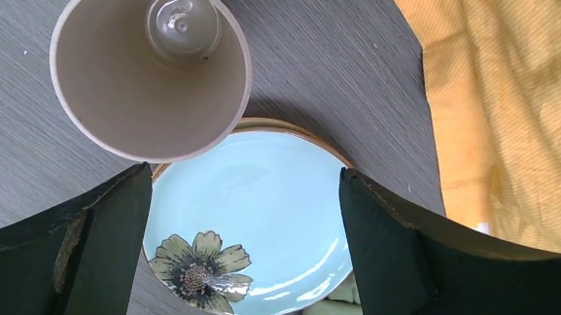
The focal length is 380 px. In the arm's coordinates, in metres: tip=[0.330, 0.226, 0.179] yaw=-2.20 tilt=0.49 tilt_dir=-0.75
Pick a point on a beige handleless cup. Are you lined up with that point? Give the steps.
Beige handleless cup: at (148, 79)
Going straight down, the gripper lands at: (234, 73)
Offset right in the image ≈ -0.057 m
Offset up in the image ≈ 0.008 m
Image right, in the arm's axes = (cos(yaw), sin(yaw)) = (cos(-2.20), sin(-2.20)) = (-0.589, -0.808)
Image up, in the arm's axes = (-sin(yaw), cos(yaw)) = (0.808, -0.589)
Move = offset right × image right + offset up × image up = -0.057 × (-0.589, -0.808) + 0.008 × (0.808, -0.589) = (0.040, 0.041) m
Goal = tip + move = (0.330, 0.226) + (0.040, 0.041) = (0.370, 0.267) m
Distance to move = √(0.040² + 0.041²) = 0.057 m
Lined up (within 0.02 m)? 0.057 ≥ 0.02, so no
